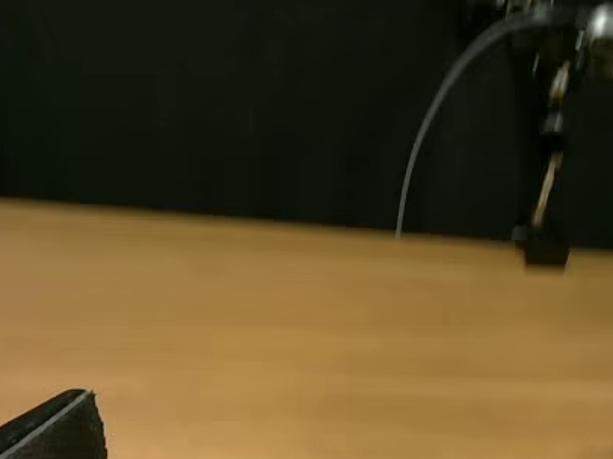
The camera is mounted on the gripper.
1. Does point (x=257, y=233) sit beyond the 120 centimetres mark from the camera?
no
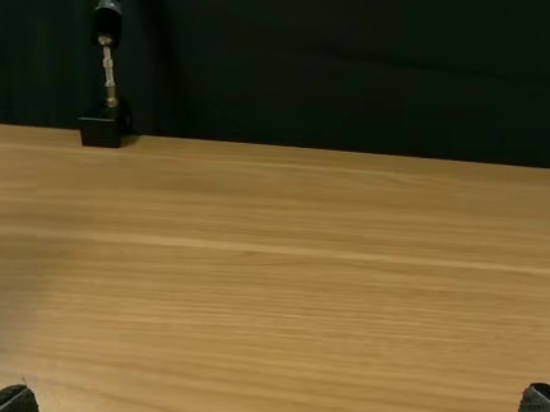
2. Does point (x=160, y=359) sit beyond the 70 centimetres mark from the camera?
no
